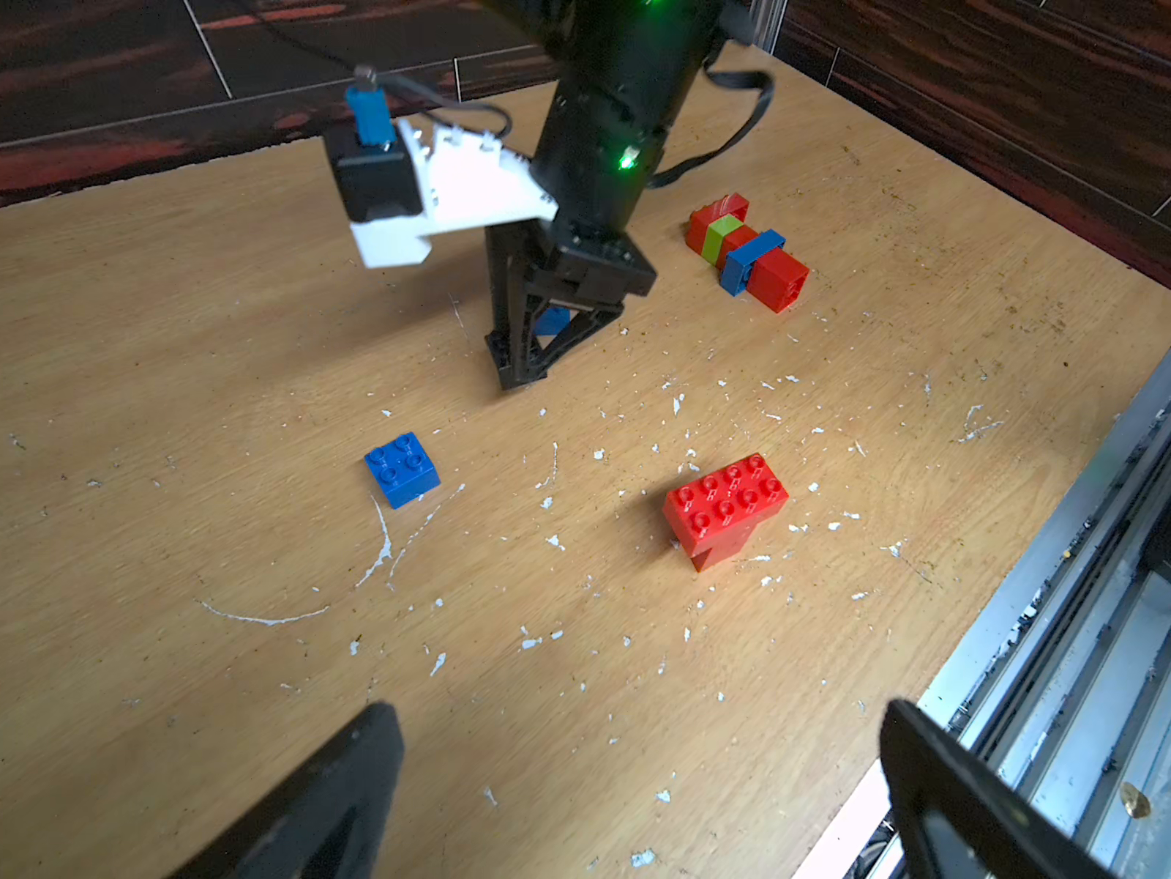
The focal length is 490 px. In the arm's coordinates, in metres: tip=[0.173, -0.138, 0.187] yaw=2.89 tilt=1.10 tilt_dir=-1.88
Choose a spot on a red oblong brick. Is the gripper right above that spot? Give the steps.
Red oblong brick: at (728, 493)
Where the gripper would land: (583, 782)
Gap right in the picture ≈ 0.072 m
Gap up in the picture ≈ 0.123 m
Picture right, in the arm's axes = (cos(yaw), sin(yaw)) = (cos(2.89), sin(2.89)) = (-0.969, 0.249)
Picture up, in the arm's axes = (-sin(yaw), cos(yaw)) = (-0.249, -0.969)
Move = gap right × picture right + gap up × picture up = 0.072 × (-0.969, 0.249) + 0.123 × (-0.249, -0.969) = (-0.100, -0.101) m
New position = tip + move = (0.173, -0.138) + (-0.100, -0.101) = (0.073, -0.239) m
Distance to move = √((-0.100)² + (-0.101)²) = 0.142 m
Lined up (within 0.02 m)? 0.142 ≥ 0.02, so no
